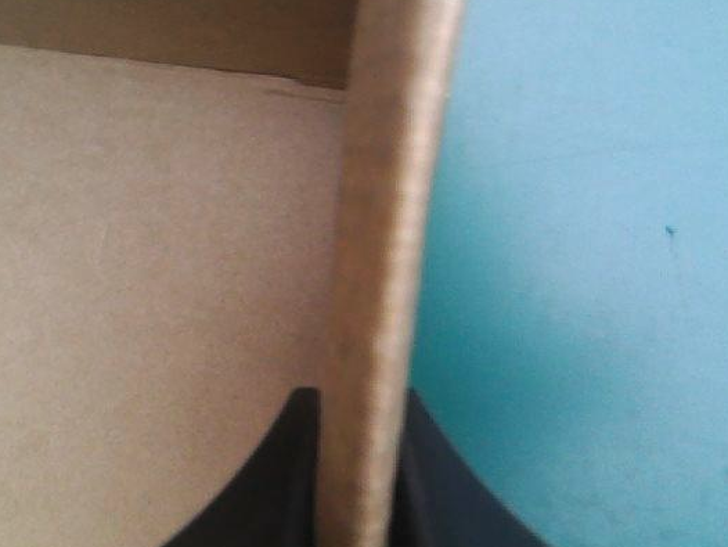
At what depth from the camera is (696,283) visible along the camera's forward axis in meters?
0.157

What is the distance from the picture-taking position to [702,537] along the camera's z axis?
0.162m

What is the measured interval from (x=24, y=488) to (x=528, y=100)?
0.150 meters

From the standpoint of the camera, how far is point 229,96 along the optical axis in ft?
0.476

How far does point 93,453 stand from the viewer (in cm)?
16.2

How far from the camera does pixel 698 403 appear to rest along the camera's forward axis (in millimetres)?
159

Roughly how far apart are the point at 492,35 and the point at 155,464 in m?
0.126

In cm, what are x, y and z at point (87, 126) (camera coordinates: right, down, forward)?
(-6.1, -3.3, 15.0)

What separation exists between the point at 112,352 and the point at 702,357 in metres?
0.135

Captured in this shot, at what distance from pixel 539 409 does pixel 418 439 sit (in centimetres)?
7.3

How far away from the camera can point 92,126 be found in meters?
0.150

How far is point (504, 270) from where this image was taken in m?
0.161

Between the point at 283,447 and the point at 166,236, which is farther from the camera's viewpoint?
the point at 166,236

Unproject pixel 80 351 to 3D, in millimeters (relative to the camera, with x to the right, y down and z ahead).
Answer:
(-66, 18, 159)

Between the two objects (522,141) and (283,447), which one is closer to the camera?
(283,447)

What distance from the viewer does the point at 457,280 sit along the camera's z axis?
0.163m

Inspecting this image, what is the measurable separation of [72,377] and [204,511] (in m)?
0.095

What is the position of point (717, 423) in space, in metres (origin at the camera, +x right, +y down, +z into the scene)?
(0.080, 0.034, 0.159)

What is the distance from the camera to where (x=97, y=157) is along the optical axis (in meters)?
0.151

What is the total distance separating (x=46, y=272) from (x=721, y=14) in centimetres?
16.1
